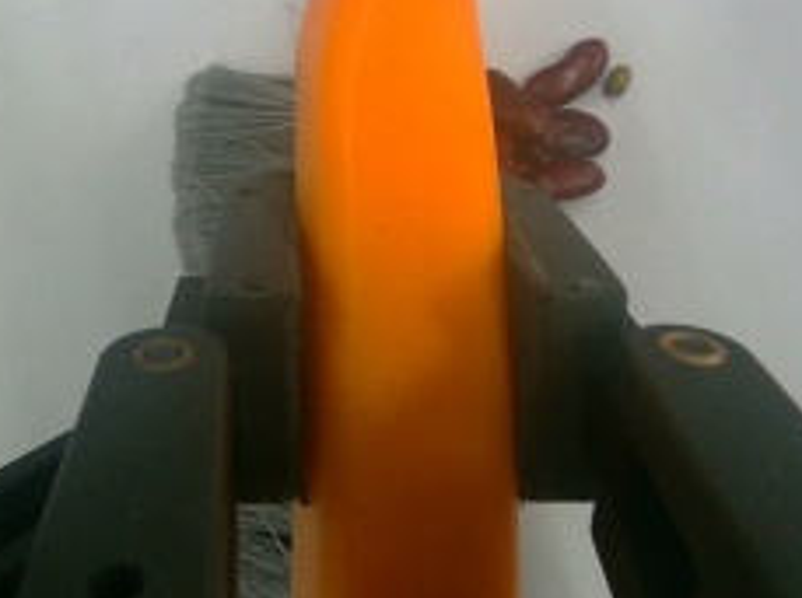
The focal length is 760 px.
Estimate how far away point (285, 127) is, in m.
0.138
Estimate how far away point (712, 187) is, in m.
0.140
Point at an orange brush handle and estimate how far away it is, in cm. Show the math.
Pixel: (404, 522)
Edge pixels: (306, 244), (502, 244)
Apparent size = 502 - 306 = 196 px
Actual size ≈ 2.2 cm
Distance = focal length · actual size / apparent size = 760 · 2.2 / 196 = 8.5 cm
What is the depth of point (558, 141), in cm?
14.1
